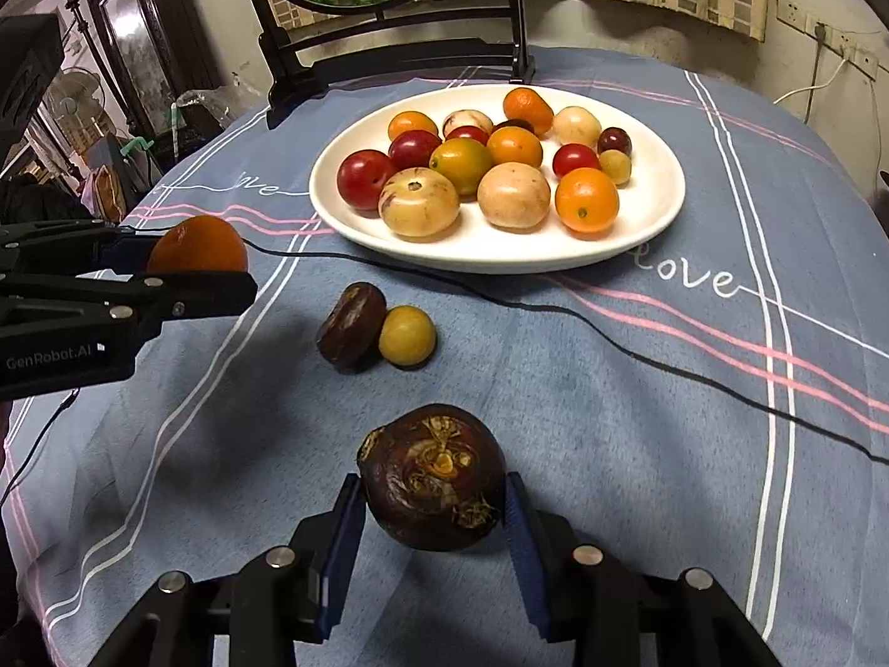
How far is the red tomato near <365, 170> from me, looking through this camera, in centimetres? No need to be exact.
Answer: 20 centimetres.
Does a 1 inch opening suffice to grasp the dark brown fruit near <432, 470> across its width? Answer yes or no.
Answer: No.
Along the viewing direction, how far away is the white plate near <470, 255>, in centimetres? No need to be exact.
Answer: 16 centimetres.
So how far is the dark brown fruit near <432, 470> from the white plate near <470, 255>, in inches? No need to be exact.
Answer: 4 inches.
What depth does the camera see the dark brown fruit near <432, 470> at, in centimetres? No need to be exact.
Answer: 11 centimetres.
